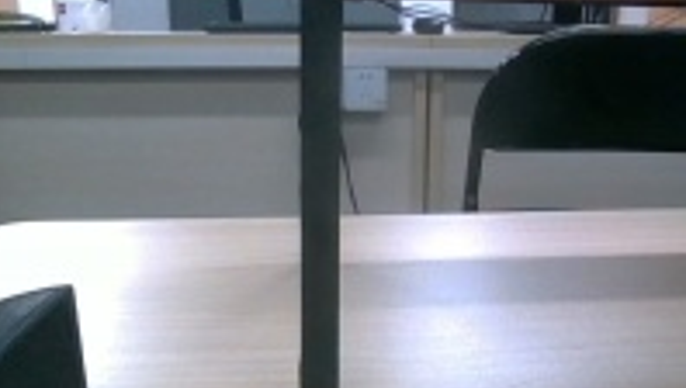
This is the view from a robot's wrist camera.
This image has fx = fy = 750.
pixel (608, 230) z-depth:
18.7 inches.
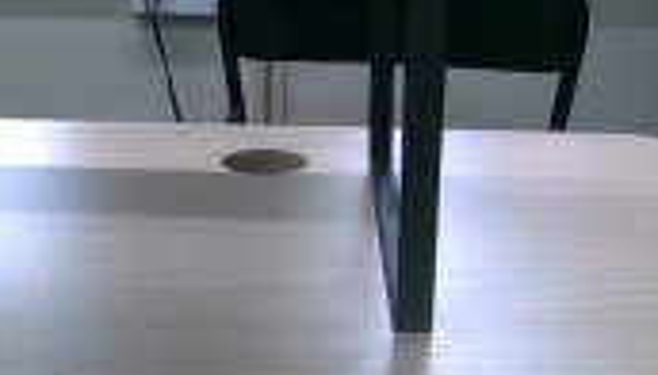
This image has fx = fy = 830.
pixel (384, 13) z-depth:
18.5 inches.
